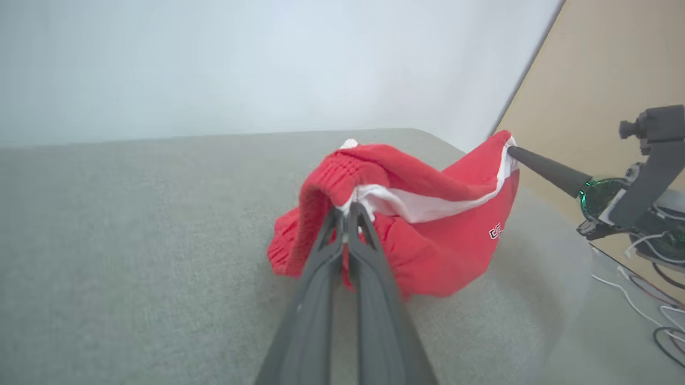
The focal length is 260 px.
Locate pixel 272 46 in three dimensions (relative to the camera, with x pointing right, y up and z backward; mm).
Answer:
(-145, 327, -533)

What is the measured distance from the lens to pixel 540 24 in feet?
3.35

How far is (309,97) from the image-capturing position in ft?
2.11

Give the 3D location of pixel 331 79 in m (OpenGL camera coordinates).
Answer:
(-0.027, 0.314, -0.651)

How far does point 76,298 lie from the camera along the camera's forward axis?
0.17 metres

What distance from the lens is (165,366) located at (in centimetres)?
16.0

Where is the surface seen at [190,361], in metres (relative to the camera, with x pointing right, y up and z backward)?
(-0.100, -0.103, -0.166)

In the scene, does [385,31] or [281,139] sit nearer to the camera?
[281,139]

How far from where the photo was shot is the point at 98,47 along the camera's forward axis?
1.258 ft

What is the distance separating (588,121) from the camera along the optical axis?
969 mm

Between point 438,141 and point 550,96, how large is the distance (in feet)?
2.39

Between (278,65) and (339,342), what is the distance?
1.844 feet

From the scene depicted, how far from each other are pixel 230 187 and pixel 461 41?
88.9 cm

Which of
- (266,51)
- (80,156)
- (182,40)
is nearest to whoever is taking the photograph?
(80,156)

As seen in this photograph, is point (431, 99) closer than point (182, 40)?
No

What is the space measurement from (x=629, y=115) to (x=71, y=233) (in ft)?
4.84

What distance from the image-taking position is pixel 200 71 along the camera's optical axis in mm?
485

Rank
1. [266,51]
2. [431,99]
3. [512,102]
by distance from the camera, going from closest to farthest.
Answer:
[266,51] → [431,99] → [512,102]

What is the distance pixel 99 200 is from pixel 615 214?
485mm

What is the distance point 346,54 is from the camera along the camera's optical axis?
2.085 ft

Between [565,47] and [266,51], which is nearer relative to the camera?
[266,51]

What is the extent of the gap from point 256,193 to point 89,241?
0.507 ft

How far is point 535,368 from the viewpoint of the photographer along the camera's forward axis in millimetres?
246
